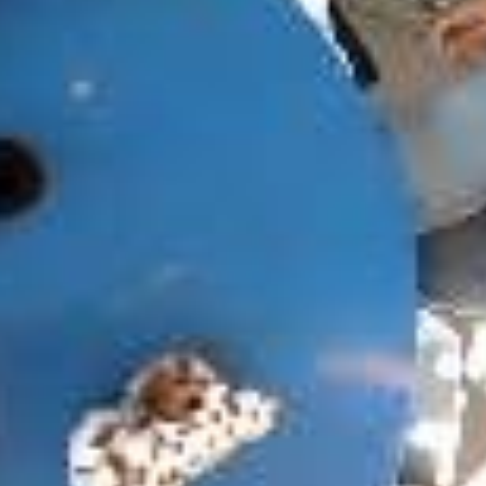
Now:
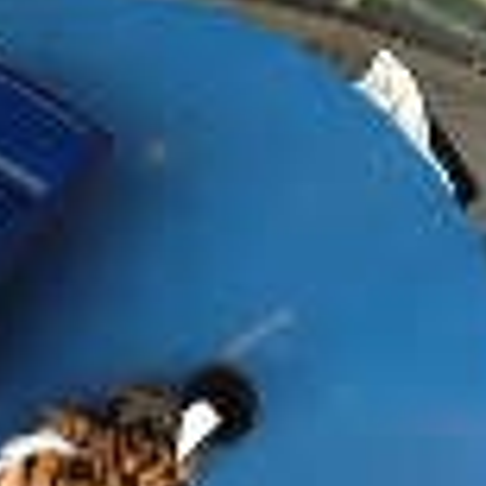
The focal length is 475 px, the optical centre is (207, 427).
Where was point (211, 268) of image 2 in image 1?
[10, 51]
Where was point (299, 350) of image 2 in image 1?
[105, 135]
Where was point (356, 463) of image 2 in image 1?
[170, 262]
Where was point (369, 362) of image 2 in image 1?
[194, 162]
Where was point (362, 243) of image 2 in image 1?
[201, 52]
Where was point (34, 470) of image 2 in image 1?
out of view
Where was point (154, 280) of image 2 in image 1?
out of view
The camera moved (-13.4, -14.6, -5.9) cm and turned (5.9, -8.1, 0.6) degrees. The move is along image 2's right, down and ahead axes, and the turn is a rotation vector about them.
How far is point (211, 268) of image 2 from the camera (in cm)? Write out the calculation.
Same point in image 1: (10, 51)
Lens distortion: too large to triangulate
Depth by eye ≈ 45.2 cm
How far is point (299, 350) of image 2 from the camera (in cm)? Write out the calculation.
Same point in image 1: (105, 135)
Lens distortion: too large to triangulate
Depth by eye ≈ 48.1 cm
